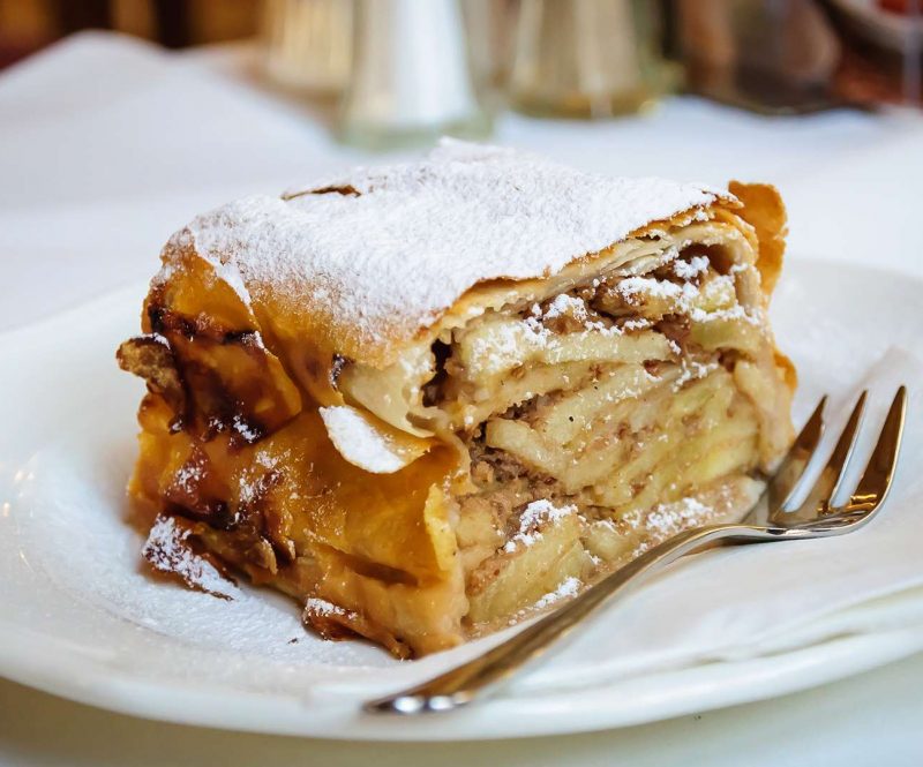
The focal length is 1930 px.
The camera's distance to the silver fork seen at [683, 543] comes out to 33.5 centimetres.
The camera is separated from the dessert portion on plate seen at [456, 385] by 34.3 centimetres.
In camera coordinates, the fork handle seen at [554, 625] has a depth of 30.5 centimetres.
